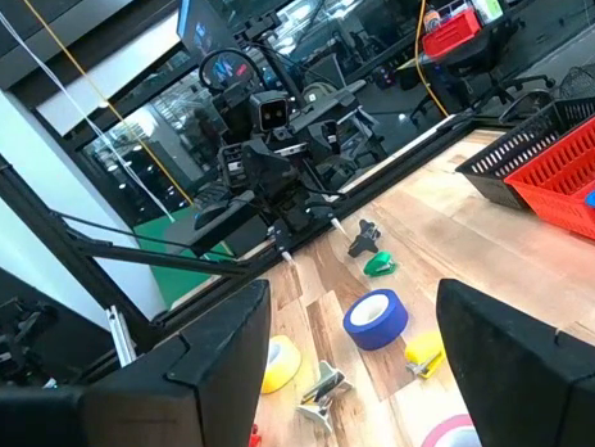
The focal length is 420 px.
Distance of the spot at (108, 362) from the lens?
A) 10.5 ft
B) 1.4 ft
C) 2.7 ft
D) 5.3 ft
C
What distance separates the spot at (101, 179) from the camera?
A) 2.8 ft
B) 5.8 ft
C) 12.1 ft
C
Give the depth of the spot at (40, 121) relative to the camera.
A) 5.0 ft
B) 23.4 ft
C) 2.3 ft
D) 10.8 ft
D
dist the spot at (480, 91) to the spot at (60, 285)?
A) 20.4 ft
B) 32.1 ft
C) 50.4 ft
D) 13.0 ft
D
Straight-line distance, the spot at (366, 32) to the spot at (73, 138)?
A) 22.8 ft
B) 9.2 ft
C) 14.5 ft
B
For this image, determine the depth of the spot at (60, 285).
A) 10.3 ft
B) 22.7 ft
A
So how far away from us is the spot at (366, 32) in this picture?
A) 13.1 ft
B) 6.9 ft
A
